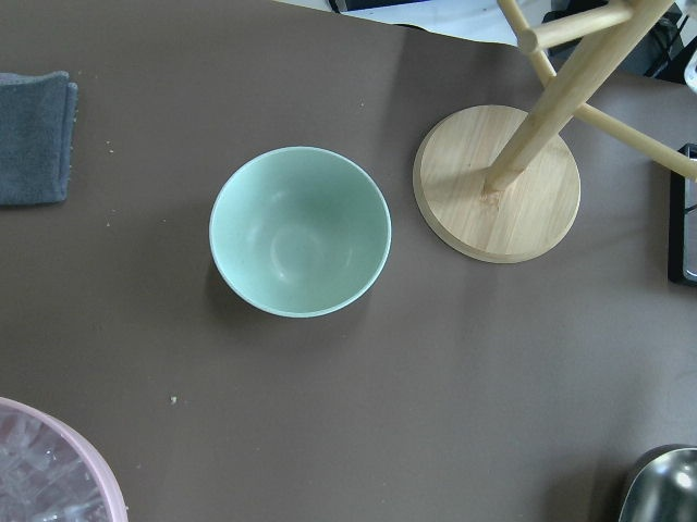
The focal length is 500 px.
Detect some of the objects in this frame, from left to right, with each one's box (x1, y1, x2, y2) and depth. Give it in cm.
1. gray cloth: [0, 72, 77, 206]; 43.4 cm
2. pink bowl: [0, 397, 127, 522]; 28.6 cm
3. mint green bowl: [209, 147, 391, 318]; 42.3 cm
4. wooden mug rack: [413, 0, 697, 263]; 43.0 cm

